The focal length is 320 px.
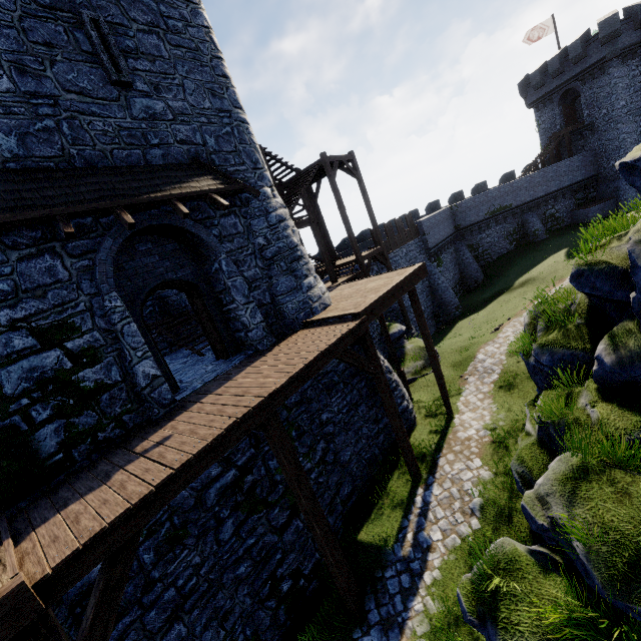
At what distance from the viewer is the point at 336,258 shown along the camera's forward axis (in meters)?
23.3

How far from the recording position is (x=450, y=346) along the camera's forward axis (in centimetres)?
2041

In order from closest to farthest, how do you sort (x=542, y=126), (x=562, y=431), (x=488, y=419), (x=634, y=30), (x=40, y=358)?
(x=40, y=358)
(x=562, y=431)
(x=488, y=419)
(x=634, y=30)
(x=542, y=126)

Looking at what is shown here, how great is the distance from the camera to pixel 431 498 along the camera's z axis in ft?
31.0

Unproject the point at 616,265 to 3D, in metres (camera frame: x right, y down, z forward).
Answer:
(6.91, -1.27, 7.48)

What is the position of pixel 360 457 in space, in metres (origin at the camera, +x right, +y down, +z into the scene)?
(1.35, 4.67, 10.94)

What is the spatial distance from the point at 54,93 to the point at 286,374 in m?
7.74

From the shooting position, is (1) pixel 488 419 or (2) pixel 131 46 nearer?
(2) pixel 131 46

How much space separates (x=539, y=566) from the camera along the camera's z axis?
17.3ft

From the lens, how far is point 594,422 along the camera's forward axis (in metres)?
6.25

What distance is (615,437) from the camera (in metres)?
5.71

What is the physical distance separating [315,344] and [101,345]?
475 centimetres

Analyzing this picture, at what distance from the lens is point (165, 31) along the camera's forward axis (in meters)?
8.88

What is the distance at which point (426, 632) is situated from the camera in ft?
21.9

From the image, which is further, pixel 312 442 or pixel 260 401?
pixel 312 442

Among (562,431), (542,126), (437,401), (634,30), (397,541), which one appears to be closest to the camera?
(562,431)

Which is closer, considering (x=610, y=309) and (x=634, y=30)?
(x=610, y=309)

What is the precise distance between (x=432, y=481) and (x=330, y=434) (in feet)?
11.3

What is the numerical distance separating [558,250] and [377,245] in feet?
59.5

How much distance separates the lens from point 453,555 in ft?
25.8

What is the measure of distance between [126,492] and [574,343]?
10.1 m

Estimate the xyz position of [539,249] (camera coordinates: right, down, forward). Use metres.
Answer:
(21.39, -6.90, 31.33)

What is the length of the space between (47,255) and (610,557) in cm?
1065
